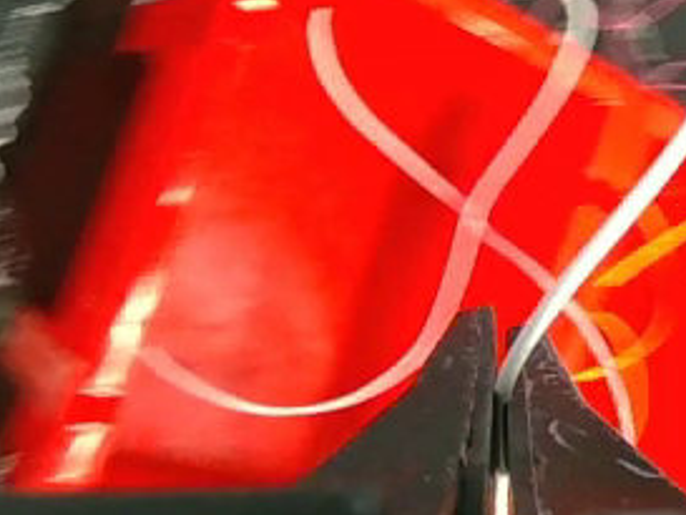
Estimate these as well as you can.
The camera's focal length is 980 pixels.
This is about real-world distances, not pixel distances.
The vector from the spot at pixel <222, 302> to the spot at pixel <3, 408> has a length of 6.6 cm.
The distance separating the spot at pixel <94, 325> and the spot at pixel <192, 247> is roughly 8.1 cm.
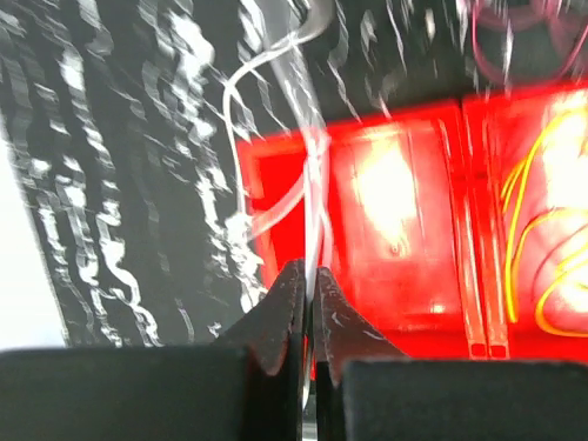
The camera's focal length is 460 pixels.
The vector from the spot at pixel <186, 306> to the spot at pixel <148, 168> has a length of 12.4 cm.
The distance separating the spot at pixel <554, 156> and the spot at pixel <267, 65> is roughly 19.8 cm.
